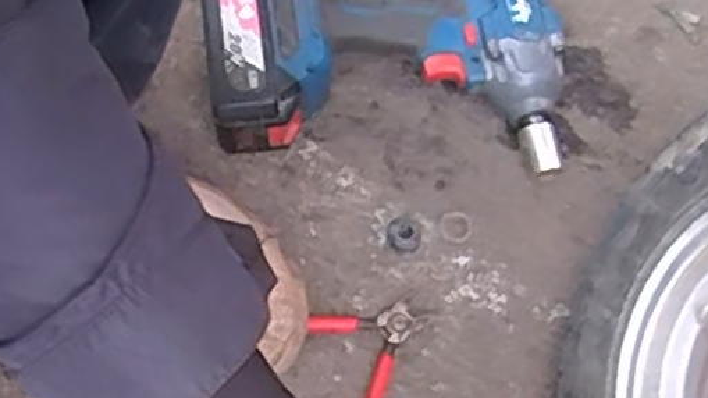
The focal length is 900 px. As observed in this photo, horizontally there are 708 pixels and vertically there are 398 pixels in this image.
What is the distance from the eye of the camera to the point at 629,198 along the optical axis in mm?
536

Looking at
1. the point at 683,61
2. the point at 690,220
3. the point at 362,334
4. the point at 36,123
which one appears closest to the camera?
the point at 36,123

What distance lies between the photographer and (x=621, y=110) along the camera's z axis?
2.240 ft

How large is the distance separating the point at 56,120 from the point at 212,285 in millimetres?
78

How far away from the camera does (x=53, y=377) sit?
0.310m

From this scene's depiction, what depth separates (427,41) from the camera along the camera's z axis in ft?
2.117

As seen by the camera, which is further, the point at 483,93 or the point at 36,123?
the point at 483,93

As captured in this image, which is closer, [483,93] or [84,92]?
[84,92]

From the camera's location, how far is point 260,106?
59.6 cm

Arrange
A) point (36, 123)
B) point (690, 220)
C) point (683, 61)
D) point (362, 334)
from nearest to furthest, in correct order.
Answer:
point (36, 123) < point (690, 220) < point (362, 334) < point (683, 61)

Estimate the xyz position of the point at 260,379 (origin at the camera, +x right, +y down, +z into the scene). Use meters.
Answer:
(-0.034, 0.065, 0.333)

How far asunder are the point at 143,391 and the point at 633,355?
0.321m

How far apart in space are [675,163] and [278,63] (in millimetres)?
262

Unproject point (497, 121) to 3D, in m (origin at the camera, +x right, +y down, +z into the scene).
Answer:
(0.108, -0.058, 0.680)

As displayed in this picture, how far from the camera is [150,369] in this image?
303 mm

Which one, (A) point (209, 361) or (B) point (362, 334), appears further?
(B) point (362, 334)

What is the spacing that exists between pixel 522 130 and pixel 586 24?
0.129 meters

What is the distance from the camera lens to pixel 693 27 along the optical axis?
0.706 metres

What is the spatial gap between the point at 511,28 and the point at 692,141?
0.176 metres

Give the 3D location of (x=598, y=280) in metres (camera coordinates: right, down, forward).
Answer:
(0.145, 0.048, 0.544)

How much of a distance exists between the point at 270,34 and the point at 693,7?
1.129 ft

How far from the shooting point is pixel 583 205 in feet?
2.134

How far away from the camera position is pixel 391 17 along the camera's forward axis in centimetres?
65.1
